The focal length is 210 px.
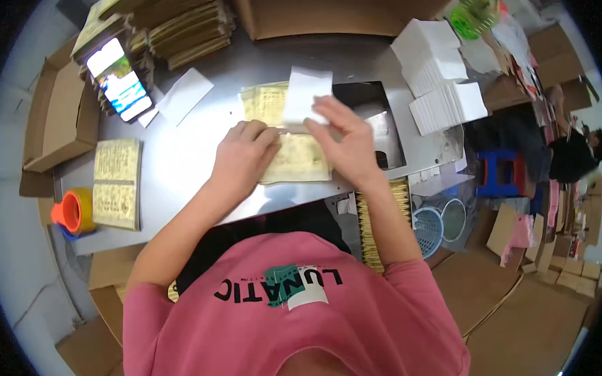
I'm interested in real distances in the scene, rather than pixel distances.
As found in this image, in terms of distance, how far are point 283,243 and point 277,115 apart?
0.720 ft

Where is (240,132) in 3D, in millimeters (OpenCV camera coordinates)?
(-81, -75, 269)

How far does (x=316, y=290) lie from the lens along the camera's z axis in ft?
0.78

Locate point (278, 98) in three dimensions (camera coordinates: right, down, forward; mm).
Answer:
(-35, -144, 311)

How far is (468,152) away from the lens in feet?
3.80

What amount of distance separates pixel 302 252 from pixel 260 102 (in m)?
0.26

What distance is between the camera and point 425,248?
0.95 meters

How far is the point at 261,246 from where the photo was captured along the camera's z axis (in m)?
0.35

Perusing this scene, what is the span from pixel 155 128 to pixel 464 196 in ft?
5.78

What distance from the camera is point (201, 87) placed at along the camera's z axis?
1.004 ft

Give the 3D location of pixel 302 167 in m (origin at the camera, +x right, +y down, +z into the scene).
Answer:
(0.003, -0.032, 0.322)

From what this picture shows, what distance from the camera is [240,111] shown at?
0.32m

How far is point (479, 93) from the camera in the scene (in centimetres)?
25.4

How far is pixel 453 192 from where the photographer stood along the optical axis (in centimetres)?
99.5

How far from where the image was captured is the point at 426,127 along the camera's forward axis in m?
0.34

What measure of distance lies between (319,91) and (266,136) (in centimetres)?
11.4
